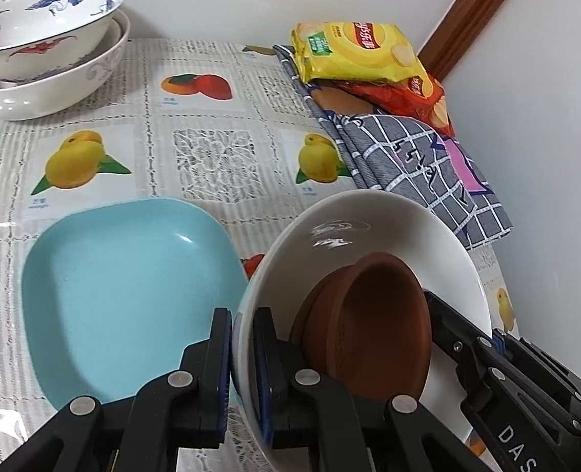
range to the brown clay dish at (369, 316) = 13.3 cm.
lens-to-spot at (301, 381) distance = 7.7 cm.
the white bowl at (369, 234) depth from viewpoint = 13.8 cm.
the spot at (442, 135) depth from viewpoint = 44.1 cm.
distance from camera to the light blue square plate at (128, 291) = 18.6 cm.
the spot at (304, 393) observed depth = 7.2 cm.
